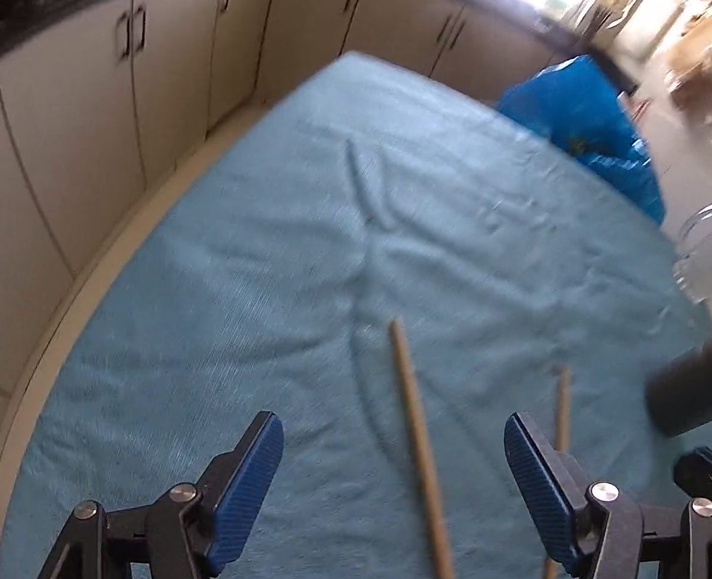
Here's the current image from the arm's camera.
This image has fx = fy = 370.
shallower of the bench at (254,230) and the blue plastic bag at (585,110) = bench
the spot at (227,533) depth (from camera) (millimeters) = 68
the spot at (455,551) or the spot at (244,92) in front = spot at (455,551)
the spot at (295,188) depth estimate (millimeters) = 279
